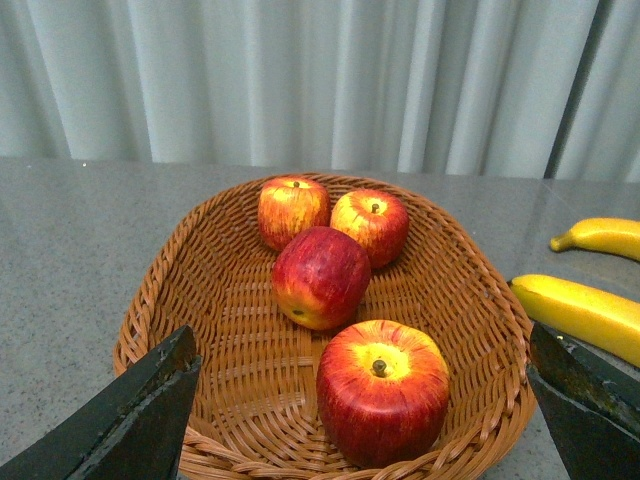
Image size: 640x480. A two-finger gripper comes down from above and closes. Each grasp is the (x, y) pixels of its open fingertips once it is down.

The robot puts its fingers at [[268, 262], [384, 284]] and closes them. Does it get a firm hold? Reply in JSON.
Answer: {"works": true}

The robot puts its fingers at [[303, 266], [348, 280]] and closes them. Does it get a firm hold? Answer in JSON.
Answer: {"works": false, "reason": "too_narrow"}

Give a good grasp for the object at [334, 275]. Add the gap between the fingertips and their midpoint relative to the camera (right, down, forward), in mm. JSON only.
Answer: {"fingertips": [[276, 256], [381, 293]], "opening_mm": 88, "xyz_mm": [4, 20, 292]}

